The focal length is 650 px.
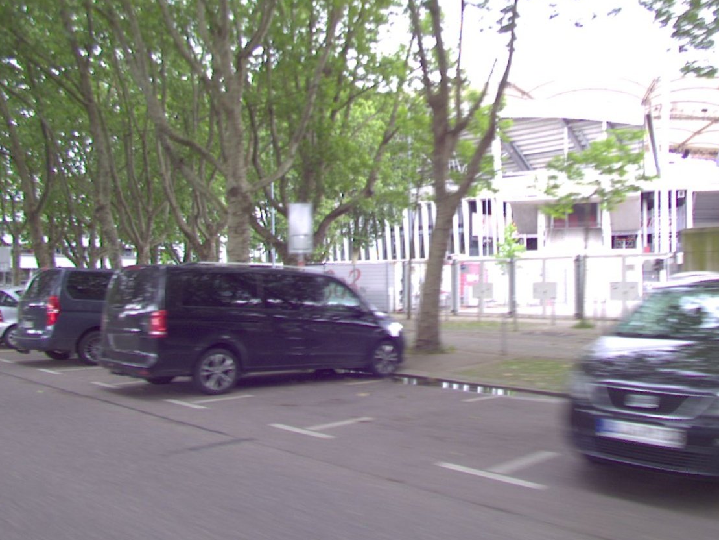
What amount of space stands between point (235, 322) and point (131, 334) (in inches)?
54.8

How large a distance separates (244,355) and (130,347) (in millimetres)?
1559

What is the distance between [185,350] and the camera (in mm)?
9277

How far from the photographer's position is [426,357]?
13.5 metres

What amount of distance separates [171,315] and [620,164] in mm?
13066

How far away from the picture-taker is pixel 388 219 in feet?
253

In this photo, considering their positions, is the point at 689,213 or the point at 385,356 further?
the point at 689,213

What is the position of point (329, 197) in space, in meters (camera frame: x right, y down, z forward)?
(-1.18, -2.86, 26.60)

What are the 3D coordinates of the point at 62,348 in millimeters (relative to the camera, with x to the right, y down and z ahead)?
(-5634, 1458, 13087)

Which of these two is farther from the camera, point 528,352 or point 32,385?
point 528,352

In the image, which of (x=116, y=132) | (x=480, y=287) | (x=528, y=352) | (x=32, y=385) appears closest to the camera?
(x=32, y=385)

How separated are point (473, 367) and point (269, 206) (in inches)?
721

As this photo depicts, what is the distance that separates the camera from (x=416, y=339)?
13965mm

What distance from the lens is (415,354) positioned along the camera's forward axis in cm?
1380

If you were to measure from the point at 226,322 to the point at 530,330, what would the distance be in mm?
11803

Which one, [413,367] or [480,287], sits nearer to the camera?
[413,367]

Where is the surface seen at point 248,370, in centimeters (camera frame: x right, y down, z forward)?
(-166, 148, 1003)

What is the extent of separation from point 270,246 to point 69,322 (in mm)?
16482

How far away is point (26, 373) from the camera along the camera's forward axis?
12.6 m

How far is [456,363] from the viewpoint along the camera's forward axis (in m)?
12.8

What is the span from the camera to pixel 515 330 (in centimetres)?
1959

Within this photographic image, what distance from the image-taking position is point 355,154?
25.4 meters

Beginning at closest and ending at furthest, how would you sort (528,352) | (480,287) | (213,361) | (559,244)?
(213,361), (528,352), (480,287), (559,244)
